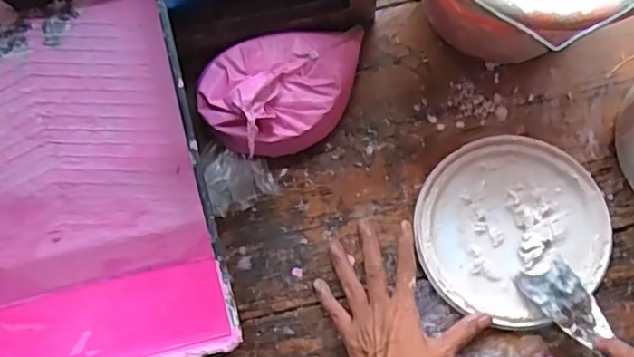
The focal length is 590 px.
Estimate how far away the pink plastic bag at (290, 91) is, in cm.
56.5
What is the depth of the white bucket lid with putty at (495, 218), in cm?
55.9
